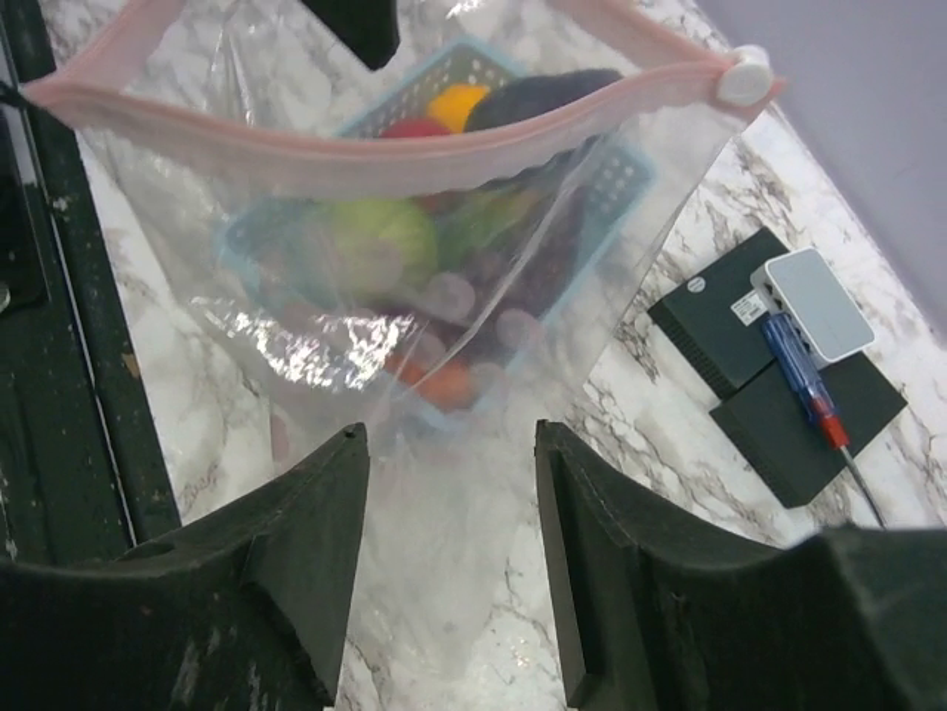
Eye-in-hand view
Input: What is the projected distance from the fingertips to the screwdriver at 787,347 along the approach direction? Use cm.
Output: 24.4
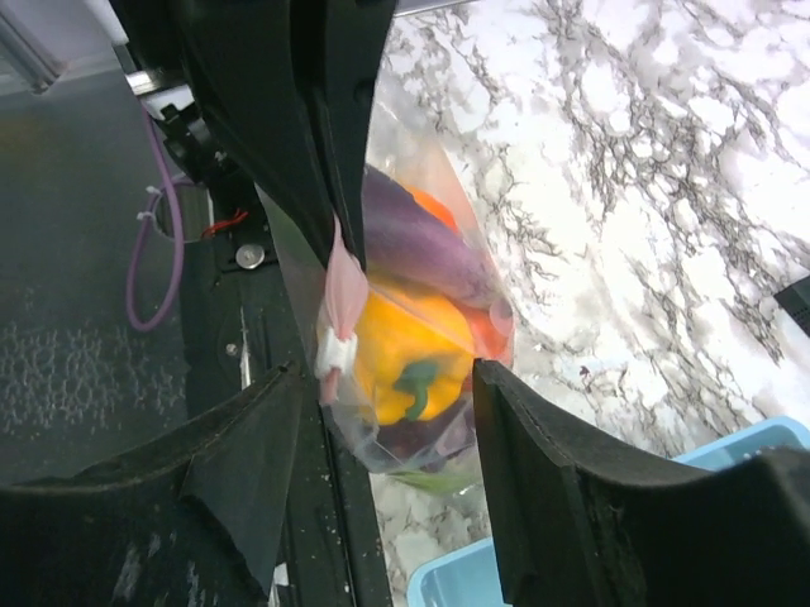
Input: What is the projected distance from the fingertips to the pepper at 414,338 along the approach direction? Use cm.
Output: 6.3
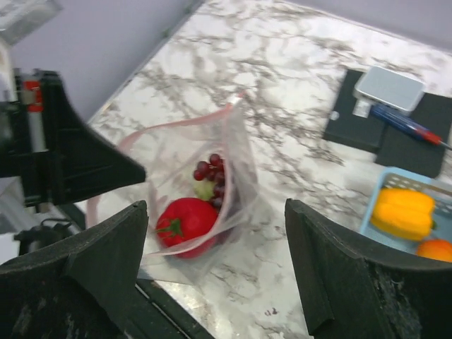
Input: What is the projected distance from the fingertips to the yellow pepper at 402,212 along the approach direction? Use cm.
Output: 13.2
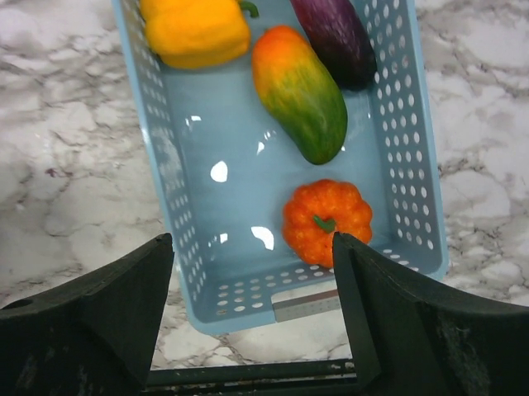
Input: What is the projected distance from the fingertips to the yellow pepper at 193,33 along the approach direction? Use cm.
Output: 17.1
